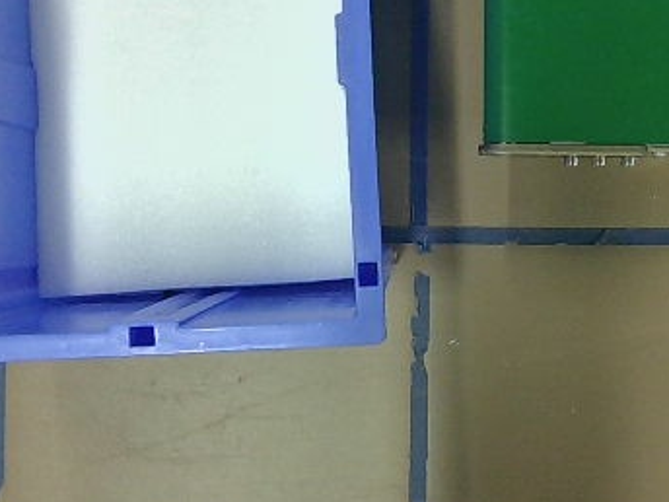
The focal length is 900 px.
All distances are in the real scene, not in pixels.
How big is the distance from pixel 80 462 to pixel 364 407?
0.163m

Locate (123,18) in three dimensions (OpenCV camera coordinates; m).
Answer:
(-0.109, -0.121, 0.480)

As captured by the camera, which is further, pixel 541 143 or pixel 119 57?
pixel 119 57

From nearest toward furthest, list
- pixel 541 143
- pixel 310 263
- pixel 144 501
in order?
pixel 541 143
pixel 310 263
pixel 144 501

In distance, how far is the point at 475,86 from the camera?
49.8 centimetres

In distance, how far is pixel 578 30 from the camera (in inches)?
16.48

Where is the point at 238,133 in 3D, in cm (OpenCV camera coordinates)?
(-5.0, -6.1, 47.5)

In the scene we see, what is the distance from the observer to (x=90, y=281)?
19.09 inches

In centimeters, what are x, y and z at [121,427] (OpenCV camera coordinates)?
(-11.9, 9.9, 52.9)

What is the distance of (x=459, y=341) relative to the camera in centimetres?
50.6

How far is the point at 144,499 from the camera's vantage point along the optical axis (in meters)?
0.530

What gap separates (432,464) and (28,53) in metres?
0.310

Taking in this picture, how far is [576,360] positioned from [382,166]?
156 millimetres

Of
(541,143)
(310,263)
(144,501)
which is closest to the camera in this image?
(541,143)

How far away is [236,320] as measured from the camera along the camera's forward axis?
398 millimetres

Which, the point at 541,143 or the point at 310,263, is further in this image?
the point at 310,263

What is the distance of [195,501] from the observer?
52.7 centimetres

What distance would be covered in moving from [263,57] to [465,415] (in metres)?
0.226

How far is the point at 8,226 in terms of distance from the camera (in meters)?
0.460

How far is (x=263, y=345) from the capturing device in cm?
37.7

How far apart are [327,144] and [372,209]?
103 millimetres

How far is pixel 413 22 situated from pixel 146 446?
0.928ft
